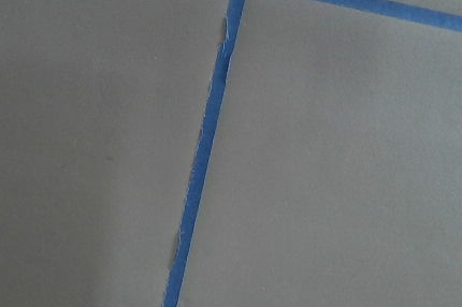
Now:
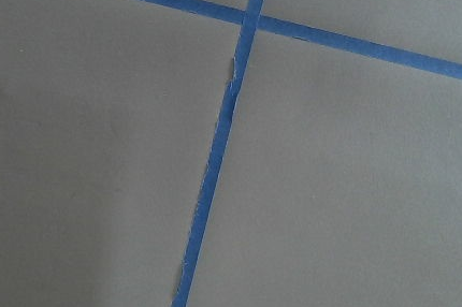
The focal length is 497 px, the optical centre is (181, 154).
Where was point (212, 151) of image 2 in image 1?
[206, 116]
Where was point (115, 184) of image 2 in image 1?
[107, 152]
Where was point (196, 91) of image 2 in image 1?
[187, 54]
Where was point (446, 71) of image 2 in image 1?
[448, 24]
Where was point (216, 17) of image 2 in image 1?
out of view
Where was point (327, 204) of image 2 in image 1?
[326, 167]
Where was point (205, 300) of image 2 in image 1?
[203, 269]
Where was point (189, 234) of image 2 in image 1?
[185, 202]
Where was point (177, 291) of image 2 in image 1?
[174, 261]
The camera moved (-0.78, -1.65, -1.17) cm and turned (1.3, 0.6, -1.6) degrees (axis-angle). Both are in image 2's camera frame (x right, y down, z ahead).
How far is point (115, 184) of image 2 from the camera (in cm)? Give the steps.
Match in image 1: (107, 152)
Lens distortion: small
Without the rotation = (107, 152) rotated by (-1.3, -0.6, 1.6) degrees = (102, 161)
Shift in y = 161 - 184 = -23 px
Pixels from centre = 161 - 154 = 7 px
Depth = (focal length * move down - pixels from centre * move ahead) / shift = (497 * (-1.65) - 7 * (-1.17)) / (-23) = (-820.05 - (-8.19)) / (-23) = -811.86 / (-23) = 35.3 cm
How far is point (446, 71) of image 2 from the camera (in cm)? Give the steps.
Match in image 1: (448, 24)
Lens distortion: small
Without the rotation = (448, 24) rotated by (-1.3, -0.6, 1.6) degrees = (443, 44)
Shift in y = 44 - 71 = -27 px
Pixels from centre = 44 - 154 = -110 px
Depth = (focal length * move down - pixels from centre * move ahead) / shift = (497 * (-1.65) - (-110) * (-1.17)) / (-27) = (-820.05 - 128.7) / (-27) = -948.75 / (-27) = 35.1 cm
